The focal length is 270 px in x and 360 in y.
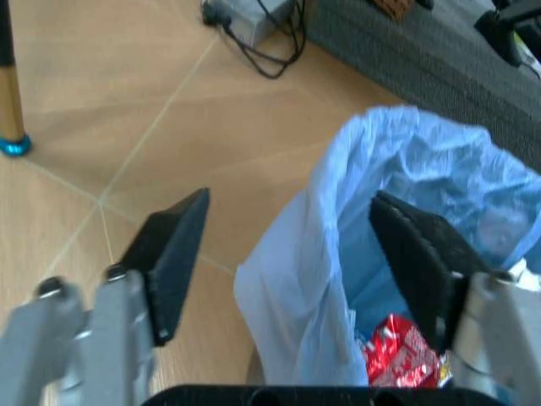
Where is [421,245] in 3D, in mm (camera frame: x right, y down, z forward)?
(53, 11, 94)

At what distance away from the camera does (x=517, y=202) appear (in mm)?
175

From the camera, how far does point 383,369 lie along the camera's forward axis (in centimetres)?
21.7

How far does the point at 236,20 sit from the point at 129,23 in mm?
218

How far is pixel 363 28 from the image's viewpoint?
2.256 ft

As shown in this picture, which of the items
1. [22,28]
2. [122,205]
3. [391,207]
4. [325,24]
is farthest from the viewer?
[325,24]

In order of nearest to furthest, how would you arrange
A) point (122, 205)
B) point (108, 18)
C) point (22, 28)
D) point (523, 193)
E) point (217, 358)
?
1. point (523, 193)
2. point (217, 358)
3. point (122, 205)
4. point (22, 28)
5. point (108, 18)

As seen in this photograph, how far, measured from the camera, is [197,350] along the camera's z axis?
30.1 centimetres

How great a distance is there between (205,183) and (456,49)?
2.525ft

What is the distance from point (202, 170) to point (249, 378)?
9.12 inches

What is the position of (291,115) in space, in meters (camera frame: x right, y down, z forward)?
(0.048, -0.136, 0.553)

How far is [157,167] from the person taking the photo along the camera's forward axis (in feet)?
1.300

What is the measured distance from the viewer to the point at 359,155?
0.167 metres

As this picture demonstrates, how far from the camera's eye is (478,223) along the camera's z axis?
190mm

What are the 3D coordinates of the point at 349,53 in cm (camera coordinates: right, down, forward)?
(21.8, -30.2, 72.4)

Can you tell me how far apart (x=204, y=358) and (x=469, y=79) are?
779 mm

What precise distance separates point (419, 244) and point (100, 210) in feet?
1.183

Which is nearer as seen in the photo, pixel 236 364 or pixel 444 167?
pixel 444 167

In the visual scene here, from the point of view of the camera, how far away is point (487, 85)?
0.691 meters

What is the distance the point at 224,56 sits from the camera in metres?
0.578

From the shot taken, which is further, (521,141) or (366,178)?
(521,141)

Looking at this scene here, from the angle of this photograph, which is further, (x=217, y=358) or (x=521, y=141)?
(x=521, y=141)

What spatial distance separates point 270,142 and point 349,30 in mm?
383
